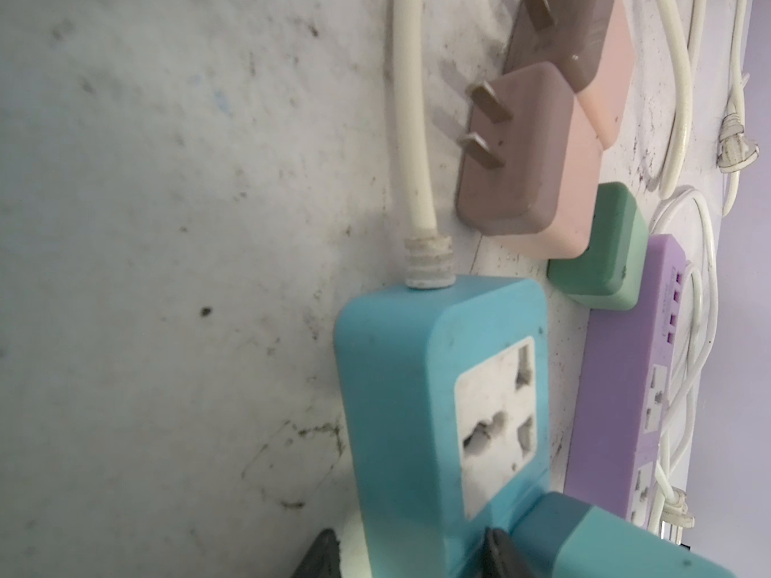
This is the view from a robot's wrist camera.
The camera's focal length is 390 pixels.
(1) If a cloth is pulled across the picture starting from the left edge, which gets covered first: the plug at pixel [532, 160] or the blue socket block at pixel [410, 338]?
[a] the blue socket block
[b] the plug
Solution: a
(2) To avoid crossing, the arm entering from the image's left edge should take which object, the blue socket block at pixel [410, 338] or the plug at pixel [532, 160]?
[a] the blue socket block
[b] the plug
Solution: a
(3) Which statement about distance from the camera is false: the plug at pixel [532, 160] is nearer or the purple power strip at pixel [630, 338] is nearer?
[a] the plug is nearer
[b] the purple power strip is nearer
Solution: b
